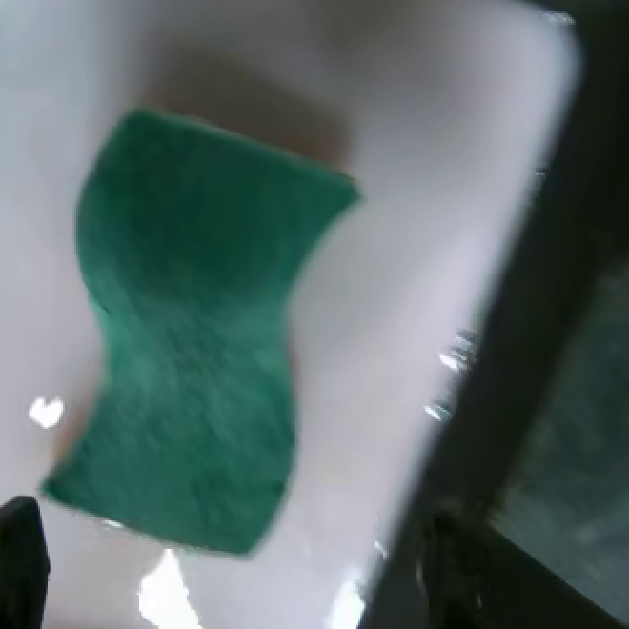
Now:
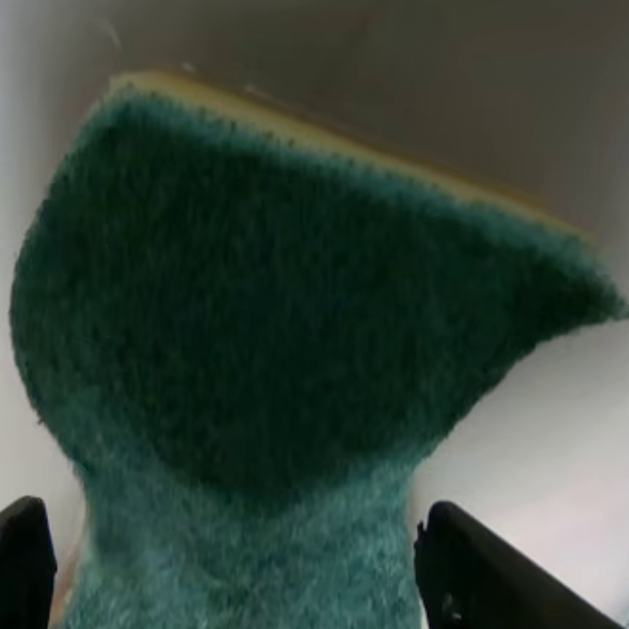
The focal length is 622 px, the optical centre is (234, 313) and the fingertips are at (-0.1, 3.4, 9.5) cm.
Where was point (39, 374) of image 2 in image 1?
[85, 250]
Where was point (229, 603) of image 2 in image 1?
[188, 368]
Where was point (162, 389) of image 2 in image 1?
[151, 252]
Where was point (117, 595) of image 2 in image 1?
[123, 396]
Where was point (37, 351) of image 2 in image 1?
[86, 237]
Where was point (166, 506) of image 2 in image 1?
[149, 312]
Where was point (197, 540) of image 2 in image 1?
[169, 330]
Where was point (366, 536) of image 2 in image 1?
[259, 350]
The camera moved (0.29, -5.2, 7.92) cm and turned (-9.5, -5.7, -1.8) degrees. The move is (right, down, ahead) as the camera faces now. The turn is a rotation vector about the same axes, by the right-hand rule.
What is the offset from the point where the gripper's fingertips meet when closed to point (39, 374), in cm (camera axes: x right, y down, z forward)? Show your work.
In image 1: (85, 250)
Lens distortion: small
Corrected for the turn = (85, 250) rotated by (9.5, 5.7, 1.8) degrees = (149, 141)
Shift in y = 141 - 374 = -233 px
Pixels from centre = 141 - 313 = -172 px
Depth = (focal length * move down - pixels from centre * move ahead) / shift = (622 * (-5.2) - (-172) * 7.92) / (-233) = (-3234.4 - (-1362.24)) / (-233) = -1872.16 / (-233) = 8.0 cm
Right of the camera = (x - centre x) * depth / focal length = (39 - 234) * 8.0 / 622 = -2.5 cm
Down from the camera = (y - centre y) * depth / focal length = (374 - 313) * 8.0 / 622 = 0.8 cm
Offset = (right, down, depth) - fingertips = (-2.5, 0.8, 8.0) - (-0.1, 3.4, 9.5) = (-2.4, -2.6, -1.5) cm
Would the fingertips close on that exact spot? no
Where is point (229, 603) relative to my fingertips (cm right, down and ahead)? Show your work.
In image 1: (188, 368)
Lens distortion: small
Corrected for the turn = (188, 368) rotated by (9.5, 5.7, 1.8) degrees = (250, 264)
Shift in y = 264 - 603 = -339 px
Pixels from centre = 264 - 313 = -49 px
Depth = (focal length * move down - pixels from centre * move ahead) / shift = (622 * (-5.2) - (-49) * 7.92) / (-339) = (-3234.4 - (-388.08)) / (-339) = -2846.32 / (-339) = 8.4 cm
Right of the camera = (x - centre x) * depth / focal length = (229 - 234) * 8.4 / 622 = -0.1 cm
Down from the camera = (y - centre y) * depth / focal length = (603 - 313) * 8.4 / 622 = 3.9 cm
Offset = (right, down, depth) - fingertips = (-0.1, 3.9, 8.4) - (-0.1, 3.4, 9.5) = (0.0, 0.5, -1.1) cm
Would the fingertips close on that exact spot? yes
